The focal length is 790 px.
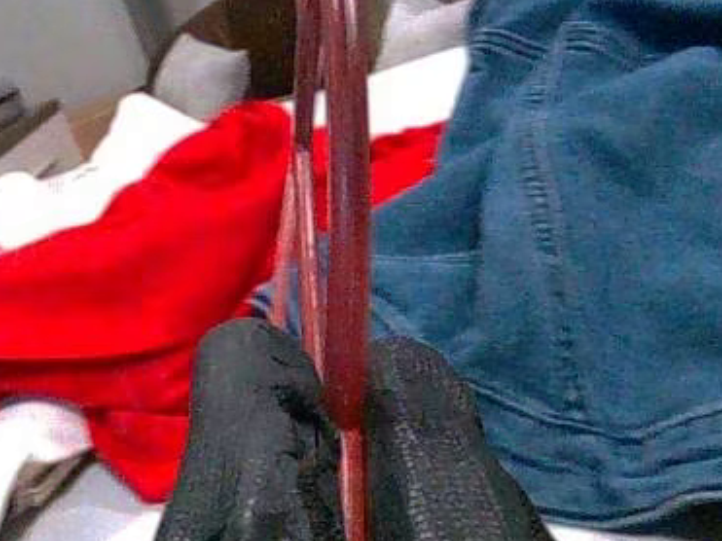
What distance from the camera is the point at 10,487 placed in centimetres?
27.9

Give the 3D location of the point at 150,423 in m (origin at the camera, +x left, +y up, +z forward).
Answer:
(0.084, -0.061, 0.304)

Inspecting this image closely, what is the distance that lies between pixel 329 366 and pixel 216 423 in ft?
0.042

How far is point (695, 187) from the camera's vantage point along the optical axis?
28.2 cm

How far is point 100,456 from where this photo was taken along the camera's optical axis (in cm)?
31.2

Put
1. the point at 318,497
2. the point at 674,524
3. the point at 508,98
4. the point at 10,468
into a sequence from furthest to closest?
the point at 508,98
the point at 10,468
the point at 674,524
the point at 318,497

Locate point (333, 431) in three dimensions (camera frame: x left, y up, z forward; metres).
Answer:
(0.003, -0.016, 0.076)

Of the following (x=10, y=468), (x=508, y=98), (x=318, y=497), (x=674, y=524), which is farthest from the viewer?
(x=508, y=98)

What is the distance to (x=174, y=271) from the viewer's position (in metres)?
0.326

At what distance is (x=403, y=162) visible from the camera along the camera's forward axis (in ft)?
1.327

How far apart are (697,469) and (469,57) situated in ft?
0.884

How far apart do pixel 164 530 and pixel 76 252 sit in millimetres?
278

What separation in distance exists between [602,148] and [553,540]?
0.251 meters

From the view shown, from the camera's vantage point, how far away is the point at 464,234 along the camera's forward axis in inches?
12.78

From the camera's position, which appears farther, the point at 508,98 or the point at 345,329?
the point at 508,98

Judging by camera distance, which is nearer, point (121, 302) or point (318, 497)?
point (318, 497)

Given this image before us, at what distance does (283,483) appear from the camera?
2.46 inches

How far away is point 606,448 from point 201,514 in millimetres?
194

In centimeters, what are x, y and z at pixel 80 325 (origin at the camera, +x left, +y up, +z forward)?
(11.6, -2.3, 31.1)

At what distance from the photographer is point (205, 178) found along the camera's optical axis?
13.91 inches

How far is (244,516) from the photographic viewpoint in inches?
2.30

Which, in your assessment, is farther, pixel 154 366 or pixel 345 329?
pixel 154 366

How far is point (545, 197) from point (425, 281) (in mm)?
54
